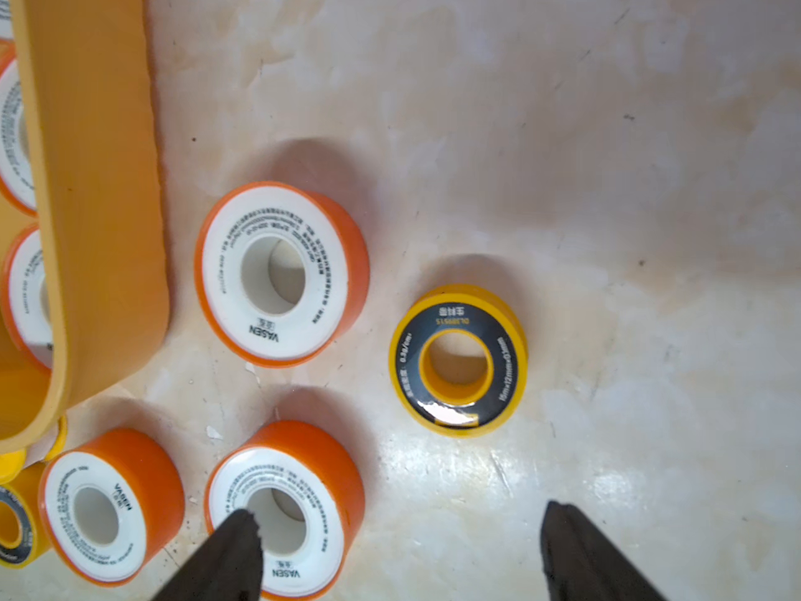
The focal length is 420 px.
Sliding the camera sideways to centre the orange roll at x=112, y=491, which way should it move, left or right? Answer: left
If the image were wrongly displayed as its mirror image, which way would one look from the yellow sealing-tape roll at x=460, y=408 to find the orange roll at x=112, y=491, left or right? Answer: right
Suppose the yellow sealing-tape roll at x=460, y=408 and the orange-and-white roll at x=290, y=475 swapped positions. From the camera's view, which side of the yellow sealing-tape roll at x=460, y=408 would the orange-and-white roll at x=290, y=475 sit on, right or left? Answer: right
